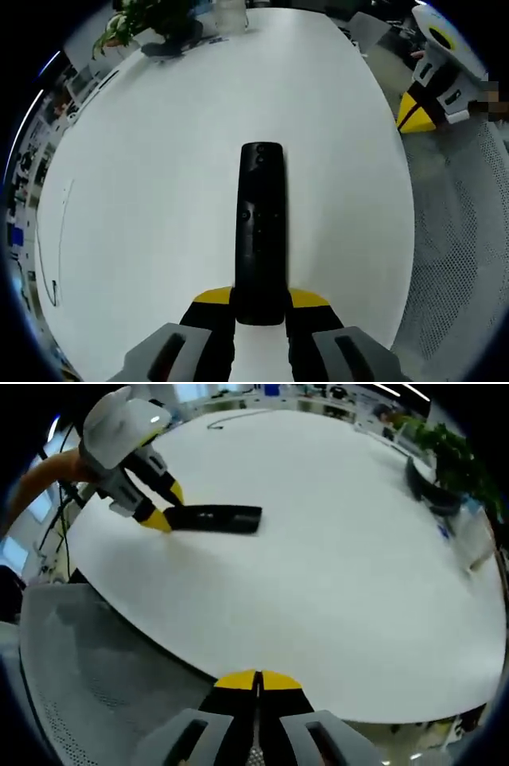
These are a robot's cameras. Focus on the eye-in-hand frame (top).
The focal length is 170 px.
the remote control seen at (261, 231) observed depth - 0.12m.
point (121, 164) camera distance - 0.17m.
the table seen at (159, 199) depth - 0.15m.
